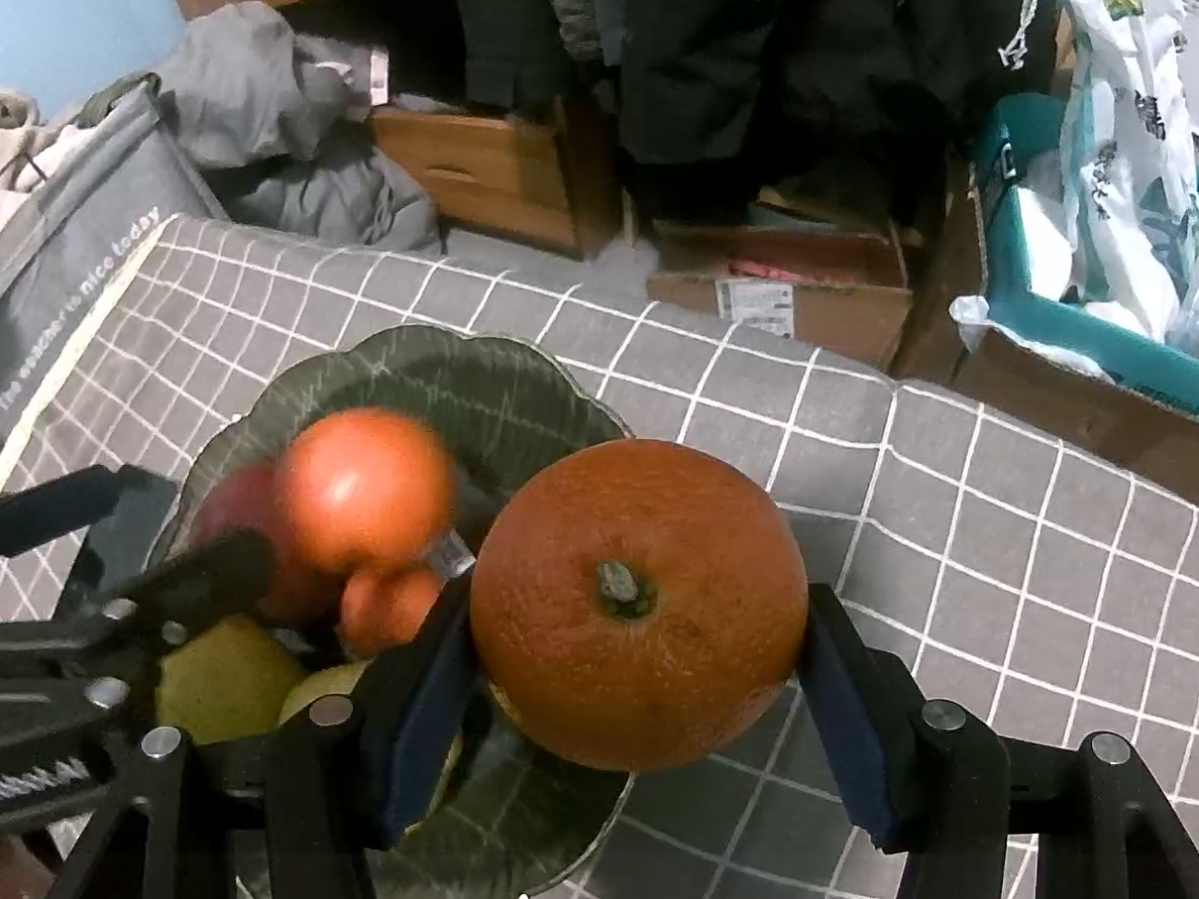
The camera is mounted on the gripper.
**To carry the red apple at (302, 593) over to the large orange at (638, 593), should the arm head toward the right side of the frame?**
yes

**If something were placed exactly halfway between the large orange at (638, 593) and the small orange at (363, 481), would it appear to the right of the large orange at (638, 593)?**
no

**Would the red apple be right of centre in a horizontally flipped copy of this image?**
yes

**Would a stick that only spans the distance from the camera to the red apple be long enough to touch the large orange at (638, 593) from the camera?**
yes

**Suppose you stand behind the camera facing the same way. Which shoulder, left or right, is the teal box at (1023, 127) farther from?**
left

